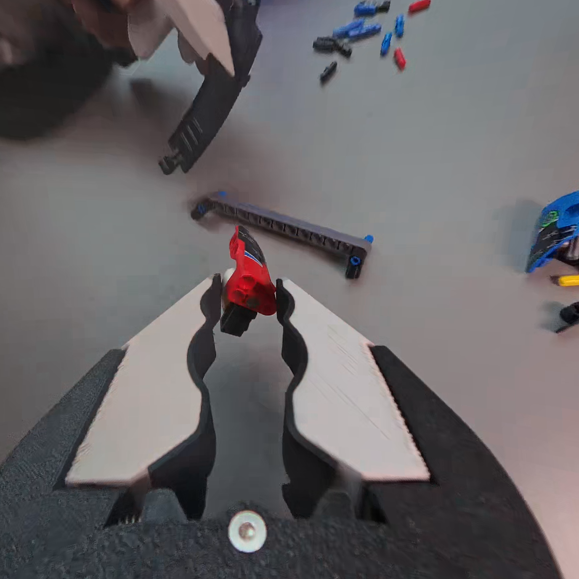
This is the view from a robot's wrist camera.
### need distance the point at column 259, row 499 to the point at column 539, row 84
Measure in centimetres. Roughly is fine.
Approx. 29 centimetres

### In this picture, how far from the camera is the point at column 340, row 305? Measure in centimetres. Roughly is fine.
Approx. 18 centimetres

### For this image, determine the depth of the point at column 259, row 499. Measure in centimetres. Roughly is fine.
Approx. 15 centimetres

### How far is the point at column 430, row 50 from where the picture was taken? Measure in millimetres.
Approx. 258 millimetres

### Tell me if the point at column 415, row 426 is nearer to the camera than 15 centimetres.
Yes

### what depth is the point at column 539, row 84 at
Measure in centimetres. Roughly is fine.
Approx. 23 centimetres

